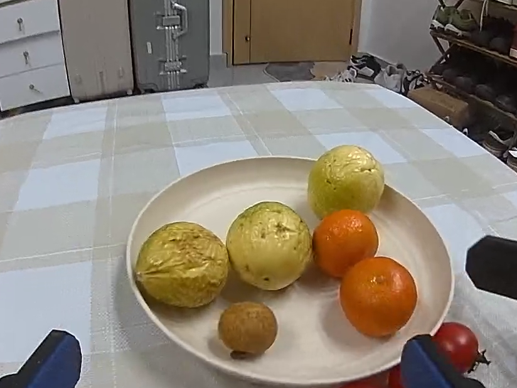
Prompt: If the aim is to nudge the orange at (377, 289) so it ends up further from the small brown fruit at (248, 326), should the gripper contact the orange at (377, 289) on its left or right side from the camera's perspective?
Response: left

Prompt: To make the orange at (377, 289)'s bounding box enclose the small brown fruit at (248, 326) as well, do you extend it on the right or left side?
Response: left

